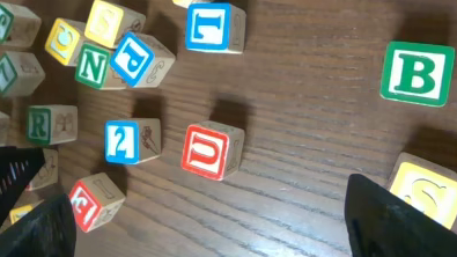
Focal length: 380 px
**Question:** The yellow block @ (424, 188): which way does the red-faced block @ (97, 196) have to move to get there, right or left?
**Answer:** Right

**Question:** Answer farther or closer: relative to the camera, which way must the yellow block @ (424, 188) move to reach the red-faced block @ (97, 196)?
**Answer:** Farther

